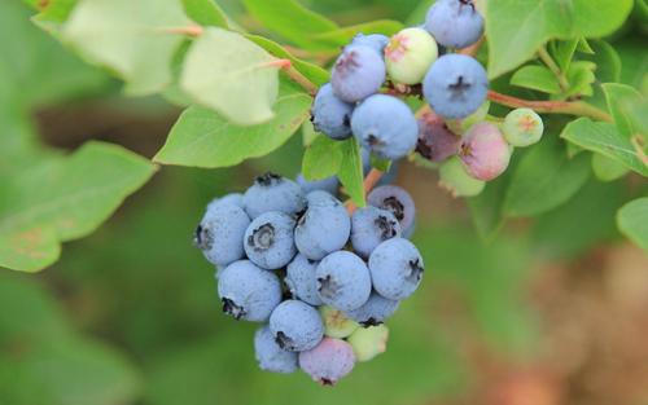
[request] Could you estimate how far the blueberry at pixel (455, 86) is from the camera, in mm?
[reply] The camera's distance to the blueberry at pixel (455, 86) comes out to 287 mm.
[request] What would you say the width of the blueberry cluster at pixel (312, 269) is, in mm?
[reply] The estimated width of the blueberry cluster at pixel (312, 269) is 49 mm.
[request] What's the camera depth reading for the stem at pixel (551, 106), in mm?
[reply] The stem at pixel (551, 106) lies at roughly 330 mm from the camera.
